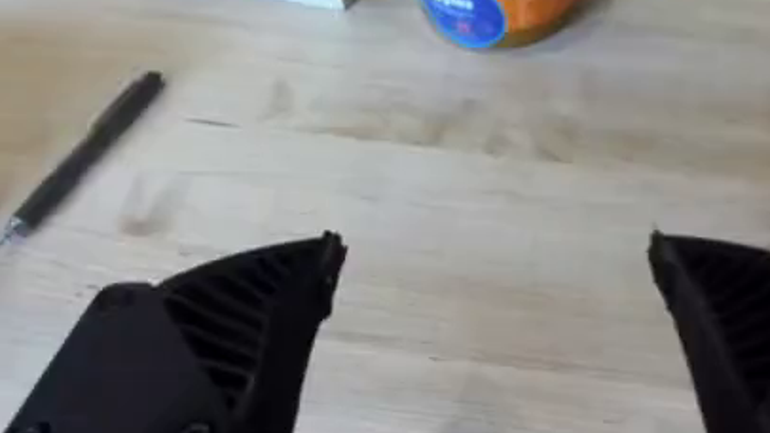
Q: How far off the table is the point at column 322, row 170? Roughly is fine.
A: The point at column 322, row 170 is 0 mm above the table.
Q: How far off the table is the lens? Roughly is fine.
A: The camera is 345 mm above the table.
